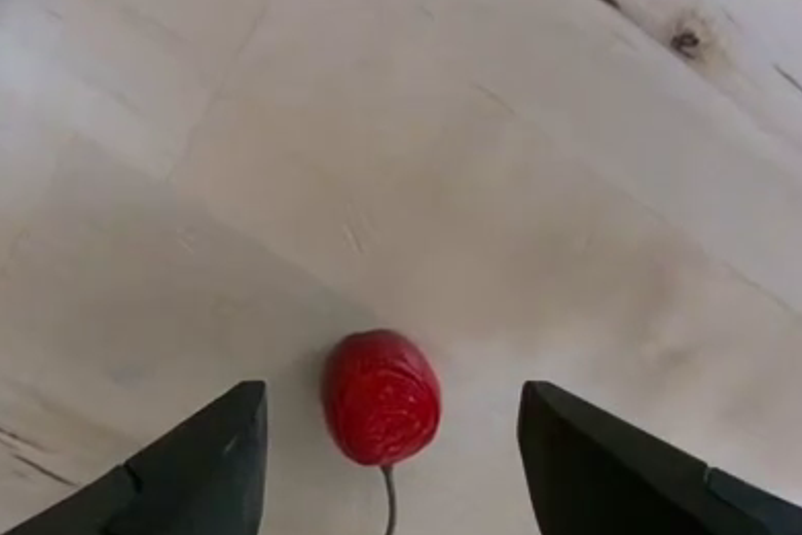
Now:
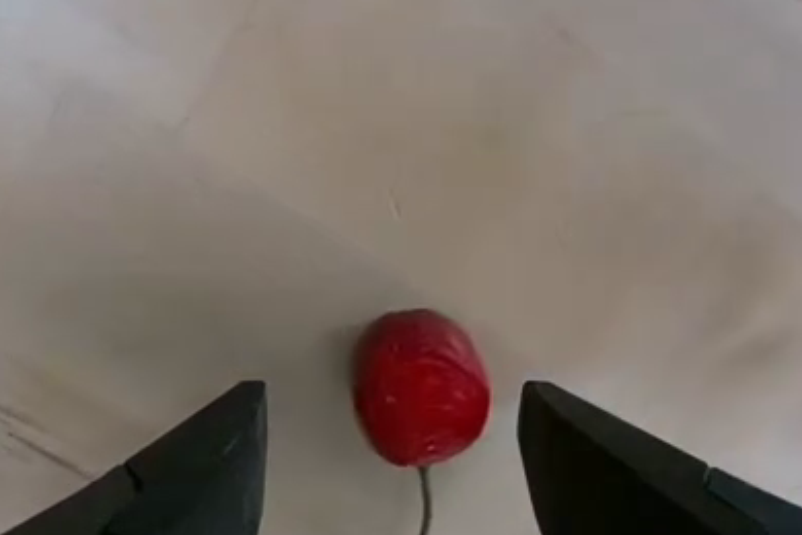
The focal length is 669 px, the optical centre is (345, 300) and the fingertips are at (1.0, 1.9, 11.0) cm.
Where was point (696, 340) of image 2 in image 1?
[614, 349]
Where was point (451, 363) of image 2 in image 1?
[406, 374]
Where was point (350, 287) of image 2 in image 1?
[317, 312]
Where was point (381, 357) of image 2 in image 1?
[347, 371]
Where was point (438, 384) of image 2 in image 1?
[397, 392]
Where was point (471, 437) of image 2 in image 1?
[427, 438]
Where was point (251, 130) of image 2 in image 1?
[230, 178]
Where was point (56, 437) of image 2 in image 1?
[56, 456]
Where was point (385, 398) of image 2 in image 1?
[352, 406]
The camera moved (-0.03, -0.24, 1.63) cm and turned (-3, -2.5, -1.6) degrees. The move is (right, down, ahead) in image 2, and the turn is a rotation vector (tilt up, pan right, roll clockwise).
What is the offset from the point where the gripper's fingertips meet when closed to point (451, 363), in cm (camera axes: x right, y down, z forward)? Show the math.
In image 1: (406, 374)
Lens distortion: small
With the camera's turn undone = (406, 374) rotated by (3, 2.5, 1.6) degrees = (434, 341)
Parallax in y = 341 - 363 = -22 px
Pixels from centre = 341 - 300 = 41 px
Depth = (focal length * move down - pixels from centre * move ahead) / parallax = (669 * (-0.24) - 41 * 1.63) / (-22) = (-160.56 - 66.83) / (-22) = -227.39 / (-22) = 10.3 cm
Right of the camera = (x - centre x) * depth / focal length = (451 - 345) * 10.3 / 669 = 1.6 cm
Down from the camera = (y - centre y) * depth / focal length = (363 - 300) * 10.3 / 669 = 1.0 cm
Offset = (right, down, depth) - fingertips = (1.6, 1.0, 10.3) - (1.0, 1.9, 11.0) = (0.6, -0.9, -0.7) cm
Between the fingers? maybe
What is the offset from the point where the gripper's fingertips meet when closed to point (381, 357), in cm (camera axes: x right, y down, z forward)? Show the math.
In image 1: (347, 371)
Lens distortion: small
With the camera's turn undone = (347, 371) rotated by (3, 2.5, 1.6) degrees = (375, 336)
Parallax in y = 336 - 357 = -21 px
Pixels from centre = 336 - 300 = 36 px
Depth = (focal length * move down - pixels from centre * move ahead) / parallax = (669 * (-0.24) - 36 * 1.63) / (-21) = (-160.56 - 58.68) / (-21) = -219.24 / (-21) = 10.4 cm
Right of the camera = (x - centre x) * depth / focal length = (381 - 345) * 10.4 / 669 = 0.6 cm
Down from the camera = (y - centre y) * depth / focal length = (357 - 300) * 10.4 / 669 = 0.9 cm
Offset = (right, down, depth) - fingertips = (0.6, 0.9, 10.4) - (1.0, 1.9, 11.0) = (-0.4, -1.0, -0.6) cm
Between the fingers? maybe
